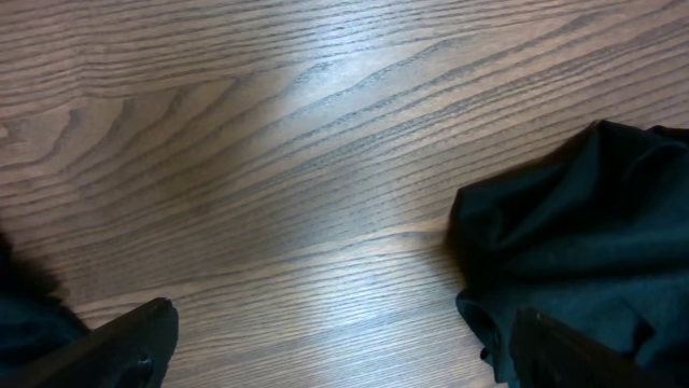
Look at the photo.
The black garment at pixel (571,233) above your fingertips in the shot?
Yes.
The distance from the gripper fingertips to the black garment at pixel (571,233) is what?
19.6 centimeters, roughly.
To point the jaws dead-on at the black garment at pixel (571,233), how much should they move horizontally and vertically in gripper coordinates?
Move the gripper 14.7 centimeters right and 4.9 centimeters down.
